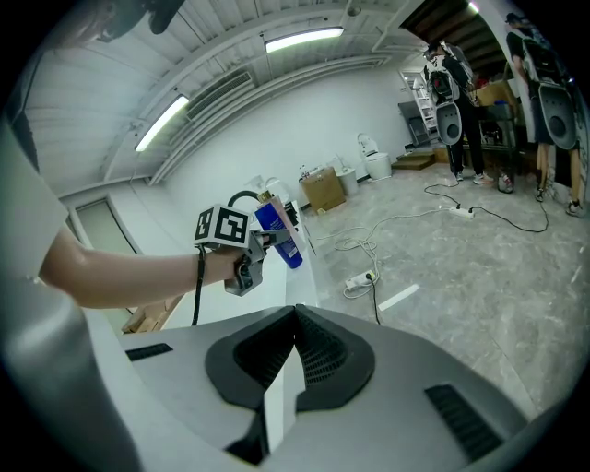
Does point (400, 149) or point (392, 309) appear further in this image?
point (400, 149)

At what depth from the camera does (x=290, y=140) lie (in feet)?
8.121

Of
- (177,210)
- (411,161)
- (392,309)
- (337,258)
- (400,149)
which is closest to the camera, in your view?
(392,309)

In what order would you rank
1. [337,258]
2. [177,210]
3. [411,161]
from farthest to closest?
[177,210], [411,161], [337,258]

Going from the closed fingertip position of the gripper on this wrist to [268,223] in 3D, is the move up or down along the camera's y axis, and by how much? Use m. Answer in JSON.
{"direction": "up", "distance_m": 0.086}

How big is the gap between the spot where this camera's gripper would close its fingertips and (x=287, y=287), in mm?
240

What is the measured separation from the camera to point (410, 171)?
2020 mm

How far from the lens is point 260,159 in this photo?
260.3 cm

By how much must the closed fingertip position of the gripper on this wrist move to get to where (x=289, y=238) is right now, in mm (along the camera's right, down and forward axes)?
(-10, -51, 220)

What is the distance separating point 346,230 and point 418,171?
1913 mm

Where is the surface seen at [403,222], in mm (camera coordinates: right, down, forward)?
(1002, -138, 1114)

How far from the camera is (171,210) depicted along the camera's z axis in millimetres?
2719

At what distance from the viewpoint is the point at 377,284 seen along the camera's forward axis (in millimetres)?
790

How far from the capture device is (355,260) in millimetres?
1072

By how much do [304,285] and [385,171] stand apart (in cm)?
290.0

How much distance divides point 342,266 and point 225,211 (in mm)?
1044

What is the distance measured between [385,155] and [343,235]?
80.64 inches

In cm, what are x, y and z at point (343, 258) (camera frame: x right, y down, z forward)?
(40.8, 18.3, 116.1)

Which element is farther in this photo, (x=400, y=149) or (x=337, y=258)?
(x=400, y=149)

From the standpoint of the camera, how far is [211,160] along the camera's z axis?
2.538 metres

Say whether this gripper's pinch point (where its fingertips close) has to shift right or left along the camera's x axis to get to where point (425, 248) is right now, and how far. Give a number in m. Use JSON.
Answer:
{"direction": "right", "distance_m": 0.918}

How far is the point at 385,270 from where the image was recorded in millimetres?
834

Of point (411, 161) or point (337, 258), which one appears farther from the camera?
point (411, 161)

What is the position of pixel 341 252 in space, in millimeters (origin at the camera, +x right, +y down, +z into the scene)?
(421, 137, 1252)

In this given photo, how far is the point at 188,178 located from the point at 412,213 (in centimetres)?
411.4

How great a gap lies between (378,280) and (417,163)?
259.6 centimetres

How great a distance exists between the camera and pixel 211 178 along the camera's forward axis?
2689mm
